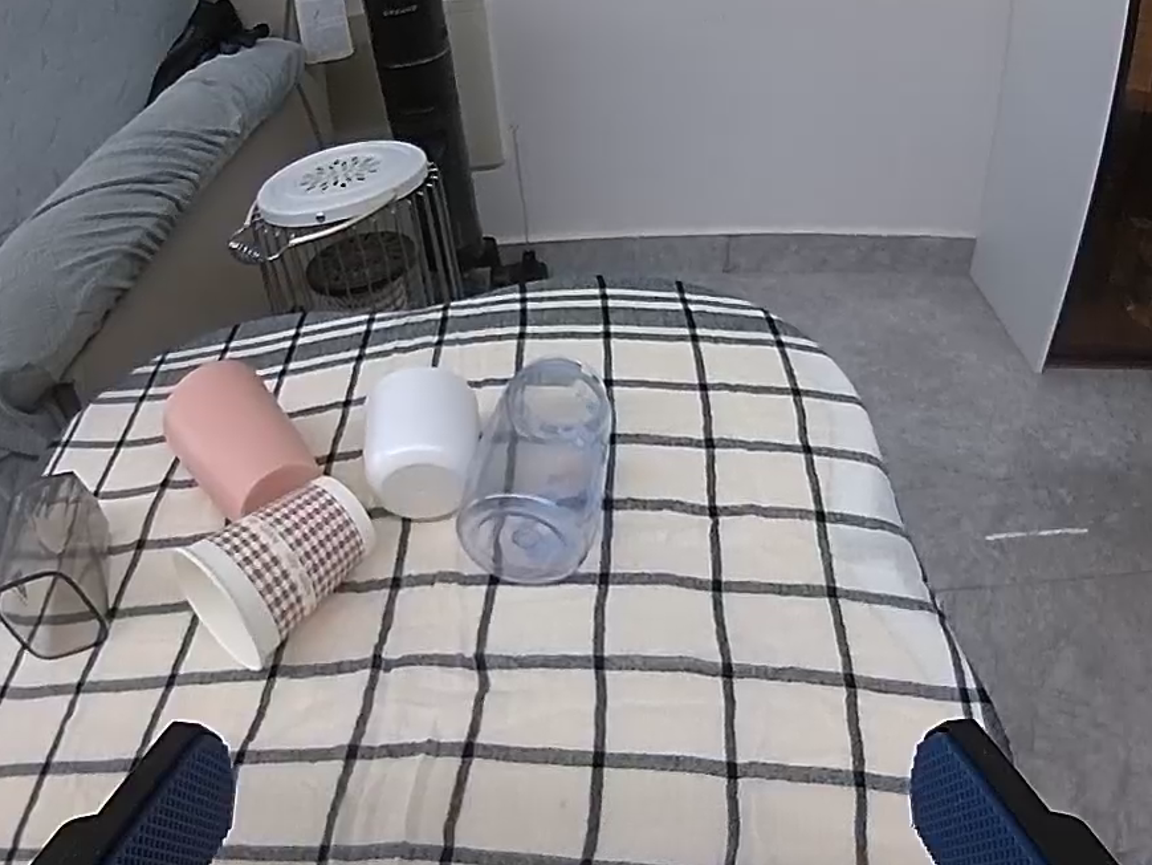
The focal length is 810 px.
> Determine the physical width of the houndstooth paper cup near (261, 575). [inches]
2.4 inches.
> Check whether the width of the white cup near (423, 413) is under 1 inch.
No.
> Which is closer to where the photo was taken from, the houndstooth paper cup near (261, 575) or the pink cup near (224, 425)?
The houndstooth paper cup.
